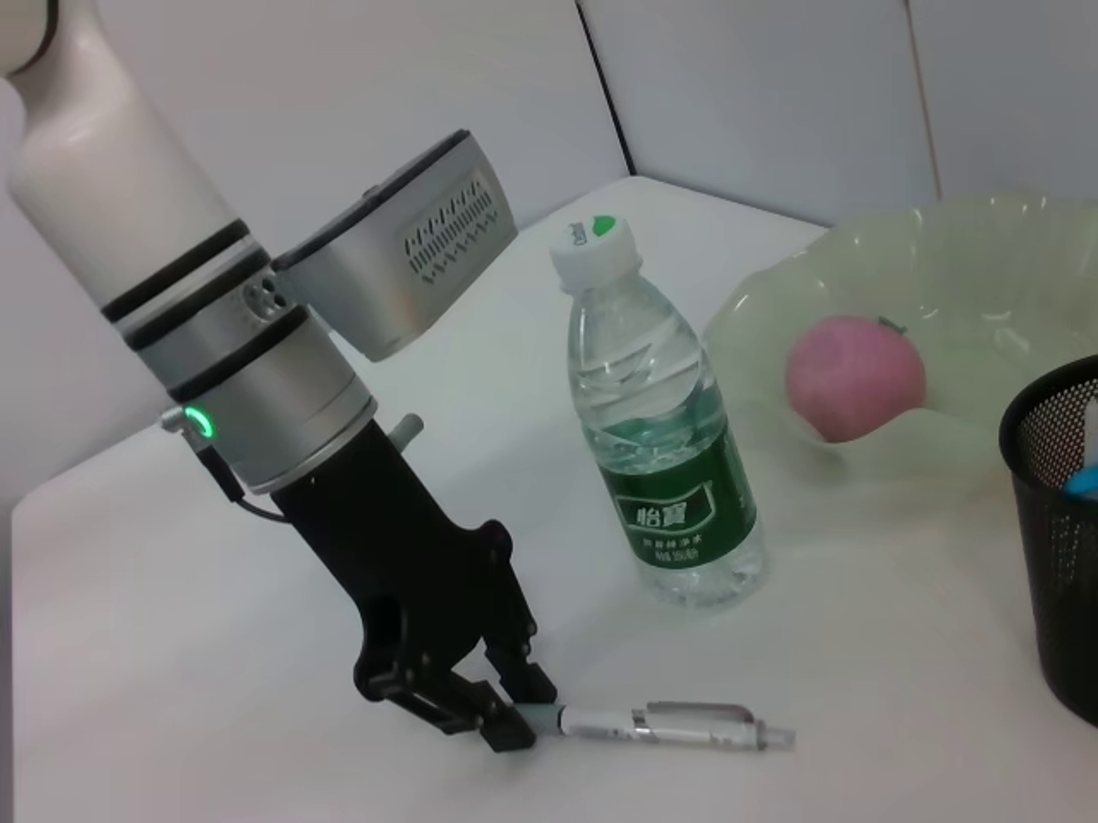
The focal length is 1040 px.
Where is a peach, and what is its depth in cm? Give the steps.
Pixel: (855, 378)
Opposite edges: (792, 405), (909, 343)
Span in pixels = sqrt((909 - 792)^2 + (405 - 343)^2) = 132 px
Real span ≈ 6.1 cm
Depth = focal length * real span / span in pixels = 1040 * 6.1 / 132 = 48.1 cm
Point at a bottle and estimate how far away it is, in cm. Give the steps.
Pixel: (661, 438)
Opposite edges: (583, 435), (719, 390)
Span in pixels = sqrt((719 - 583)^2 + (435 - 390)^2) = 143 px
Real span ≈ 5.8 cm
Depth = focal length * real span / span in pixels = 1040 * 5.8 / 143 = 42.2 cm
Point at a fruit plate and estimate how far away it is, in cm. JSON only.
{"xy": [961, 258], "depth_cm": 57.3}
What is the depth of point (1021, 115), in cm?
53.7
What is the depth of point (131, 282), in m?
0.328
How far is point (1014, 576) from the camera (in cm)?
42.1
